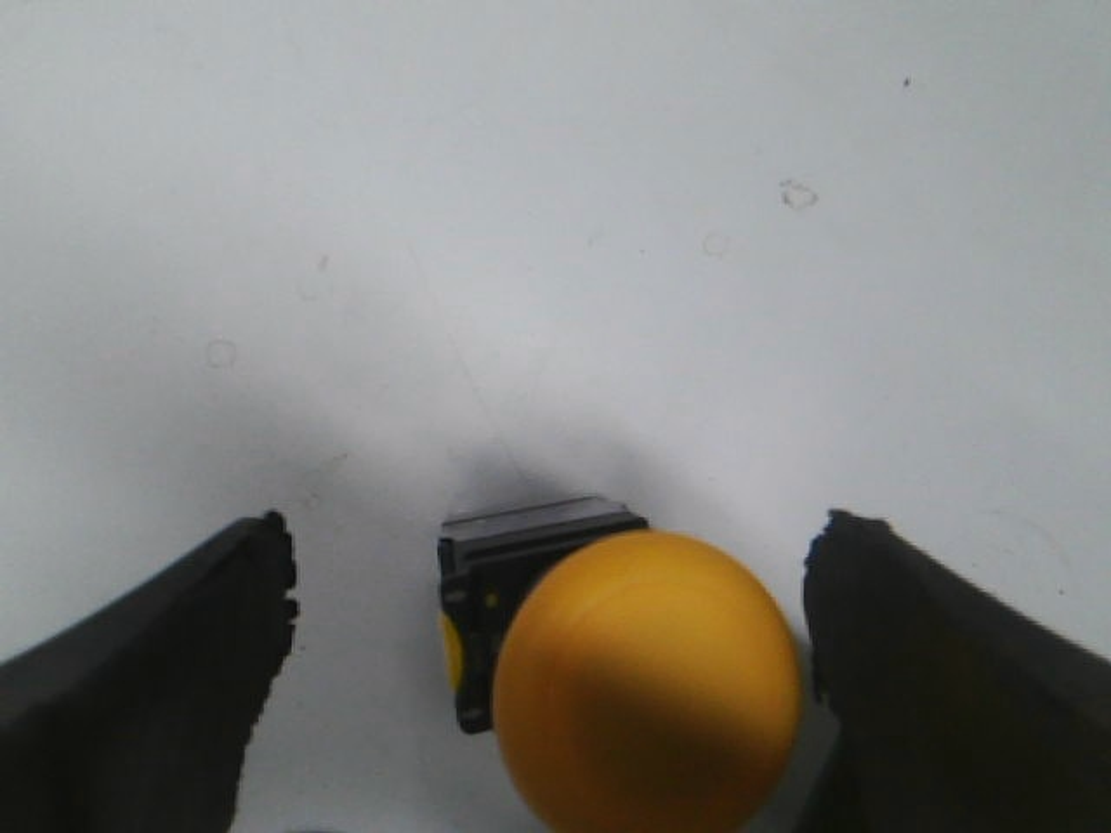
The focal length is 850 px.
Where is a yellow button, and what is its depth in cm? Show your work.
Position in the image: (650, 689)
Endpoints: (495, 682), (799, 682)
Apparent span = 799 - 495 = 304 px
Real span ≈ 3.7 cm
Distance from the camera = focal length · real span / apparent span = 850 · 3.7 / 304 = 10.3 cm
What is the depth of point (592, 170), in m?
0.184
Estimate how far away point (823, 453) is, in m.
0.193
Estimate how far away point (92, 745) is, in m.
0.070
